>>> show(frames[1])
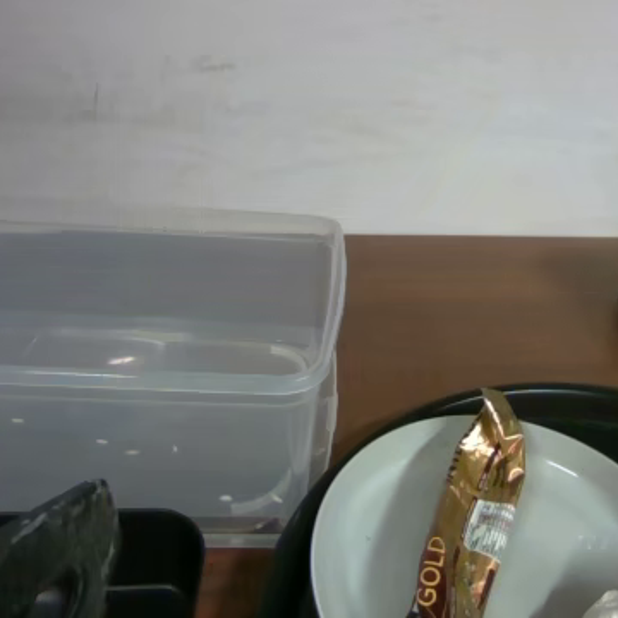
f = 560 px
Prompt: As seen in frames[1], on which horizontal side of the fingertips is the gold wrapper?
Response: right

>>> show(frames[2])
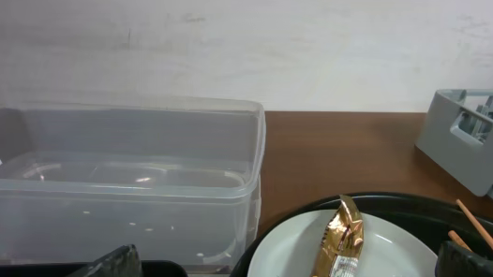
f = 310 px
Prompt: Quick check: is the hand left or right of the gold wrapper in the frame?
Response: left

